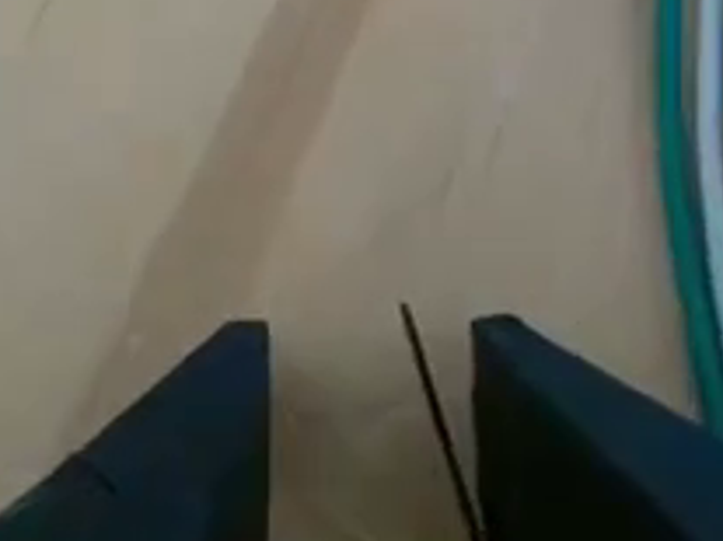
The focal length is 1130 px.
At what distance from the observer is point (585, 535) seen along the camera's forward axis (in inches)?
3.02

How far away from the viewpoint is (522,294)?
0.10 metres

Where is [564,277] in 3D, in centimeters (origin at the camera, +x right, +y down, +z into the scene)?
(1.8, 0.0, 10.5)

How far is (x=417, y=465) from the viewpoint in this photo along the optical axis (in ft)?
0.34

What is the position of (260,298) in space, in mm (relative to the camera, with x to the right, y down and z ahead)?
(-10, 2, 106)

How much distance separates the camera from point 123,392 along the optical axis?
10.4 centimetres

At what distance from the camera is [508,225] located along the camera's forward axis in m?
0.11

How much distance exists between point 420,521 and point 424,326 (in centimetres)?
1.7

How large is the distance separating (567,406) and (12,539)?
0.04 m

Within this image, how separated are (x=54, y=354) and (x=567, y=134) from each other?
0.05 metres

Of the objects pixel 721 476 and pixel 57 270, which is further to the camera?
pixel 57 270

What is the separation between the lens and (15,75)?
11.0 cm

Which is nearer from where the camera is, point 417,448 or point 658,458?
point 658,458

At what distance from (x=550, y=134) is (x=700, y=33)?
18 millimetres

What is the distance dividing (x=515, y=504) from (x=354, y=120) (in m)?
0.04

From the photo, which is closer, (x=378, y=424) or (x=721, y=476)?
(x=721, y=476)

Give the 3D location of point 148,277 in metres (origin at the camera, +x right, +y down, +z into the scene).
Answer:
(-0.020, 0.001, 0.106)

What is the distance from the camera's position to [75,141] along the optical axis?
108 mm

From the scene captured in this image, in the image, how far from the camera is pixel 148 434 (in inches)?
3.13

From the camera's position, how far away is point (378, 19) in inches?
4.37
